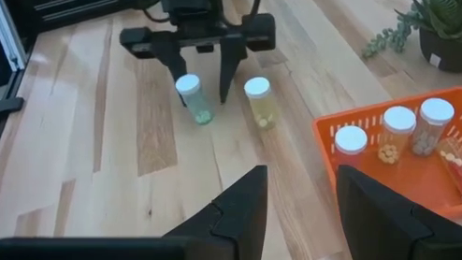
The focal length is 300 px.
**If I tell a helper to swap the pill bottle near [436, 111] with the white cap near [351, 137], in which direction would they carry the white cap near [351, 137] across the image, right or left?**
right

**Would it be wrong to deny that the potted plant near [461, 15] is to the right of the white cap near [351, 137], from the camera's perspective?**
yes

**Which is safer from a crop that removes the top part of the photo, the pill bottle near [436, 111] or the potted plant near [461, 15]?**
the pill bottle

